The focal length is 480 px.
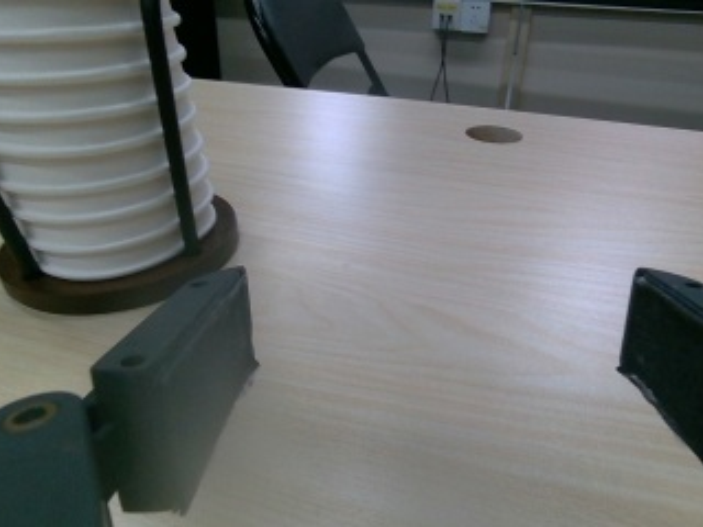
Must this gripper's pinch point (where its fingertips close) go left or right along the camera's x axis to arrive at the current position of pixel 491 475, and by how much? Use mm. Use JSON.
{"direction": "right", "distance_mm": 23}

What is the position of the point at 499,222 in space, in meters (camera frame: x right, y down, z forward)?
(0.086, -0.024, 0.271)

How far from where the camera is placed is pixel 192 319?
3.16 inches

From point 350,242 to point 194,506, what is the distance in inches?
5.89

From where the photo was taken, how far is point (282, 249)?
252mm

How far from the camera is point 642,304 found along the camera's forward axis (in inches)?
3.40

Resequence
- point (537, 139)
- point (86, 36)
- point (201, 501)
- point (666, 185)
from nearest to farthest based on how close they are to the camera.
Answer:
point (201, 501)
point (86, 36)
point (666, 185)
point (537, 139)

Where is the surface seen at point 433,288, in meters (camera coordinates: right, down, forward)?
(0.039, 0.012, 0.220)

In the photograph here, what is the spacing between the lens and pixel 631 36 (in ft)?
4.245

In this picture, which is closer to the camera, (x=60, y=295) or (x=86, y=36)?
(x=86, y=36)

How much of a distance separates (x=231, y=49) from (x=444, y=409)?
6.089 ft

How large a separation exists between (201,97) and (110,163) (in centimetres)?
35.1

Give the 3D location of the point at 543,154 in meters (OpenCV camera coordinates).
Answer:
(0.151, -0.086, 0.363)

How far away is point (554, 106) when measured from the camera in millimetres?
1467

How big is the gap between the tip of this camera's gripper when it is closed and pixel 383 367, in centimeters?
7.6

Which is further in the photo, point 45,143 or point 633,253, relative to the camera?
point 633,253

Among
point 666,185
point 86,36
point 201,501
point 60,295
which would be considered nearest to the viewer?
point 201,501

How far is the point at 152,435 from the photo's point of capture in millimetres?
69

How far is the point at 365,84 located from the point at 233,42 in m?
0.510

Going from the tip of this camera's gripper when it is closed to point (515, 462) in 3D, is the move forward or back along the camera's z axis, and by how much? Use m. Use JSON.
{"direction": "forward", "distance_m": 0.032}

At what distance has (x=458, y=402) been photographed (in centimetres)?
16.4

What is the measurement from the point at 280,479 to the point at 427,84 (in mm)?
1603

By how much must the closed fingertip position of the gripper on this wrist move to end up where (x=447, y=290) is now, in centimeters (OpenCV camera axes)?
(2.5, 0.6, 10.7)

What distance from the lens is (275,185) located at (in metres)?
0.320

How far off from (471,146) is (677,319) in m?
0.323

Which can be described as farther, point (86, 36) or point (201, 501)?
point (86, 36)

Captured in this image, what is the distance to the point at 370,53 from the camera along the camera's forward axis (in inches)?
62.82
